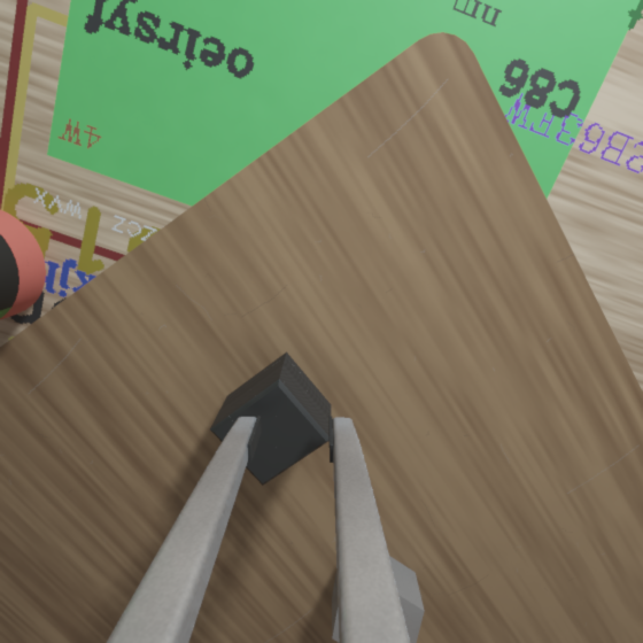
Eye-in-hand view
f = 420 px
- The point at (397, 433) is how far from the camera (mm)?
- 185 millimetres
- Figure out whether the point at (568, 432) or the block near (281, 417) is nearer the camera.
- The block near (281, 417)
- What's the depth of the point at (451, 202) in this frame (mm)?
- 157 millimetres
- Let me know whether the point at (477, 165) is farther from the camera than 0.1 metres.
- Yep
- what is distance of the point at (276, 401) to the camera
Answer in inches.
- 5.8 inches
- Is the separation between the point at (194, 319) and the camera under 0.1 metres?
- Nope
